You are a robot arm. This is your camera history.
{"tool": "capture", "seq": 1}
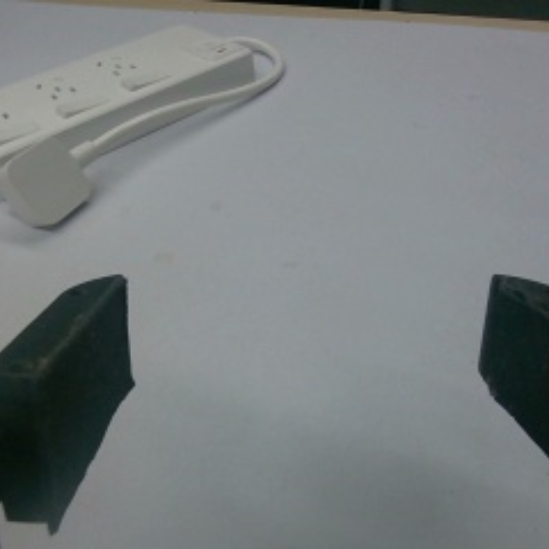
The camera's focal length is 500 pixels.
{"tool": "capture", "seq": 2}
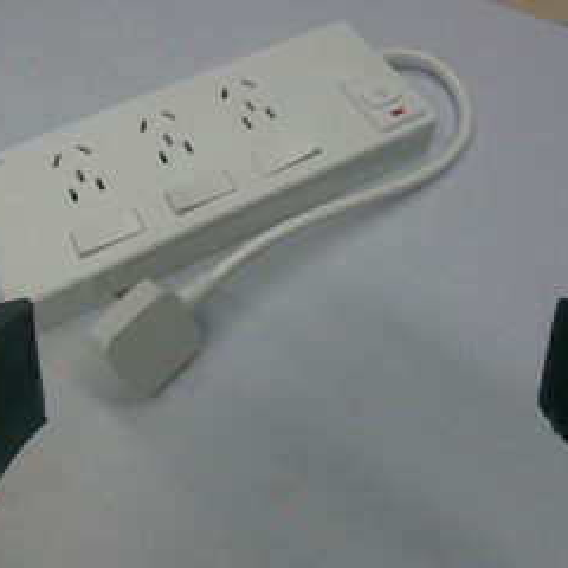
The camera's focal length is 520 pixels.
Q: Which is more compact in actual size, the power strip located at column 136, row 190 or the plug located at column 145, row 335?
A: plug
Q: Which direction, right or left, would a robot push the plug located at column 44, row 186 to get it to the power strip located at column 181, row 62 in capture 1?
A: right
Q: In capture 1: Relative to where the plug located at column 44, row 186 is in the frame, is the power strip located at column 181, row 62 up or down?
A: up
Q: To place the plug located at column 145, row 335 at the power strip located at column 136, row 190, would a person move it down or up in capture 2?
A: up
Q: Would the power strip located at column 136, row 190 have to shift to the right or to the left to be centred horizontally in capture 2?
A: right
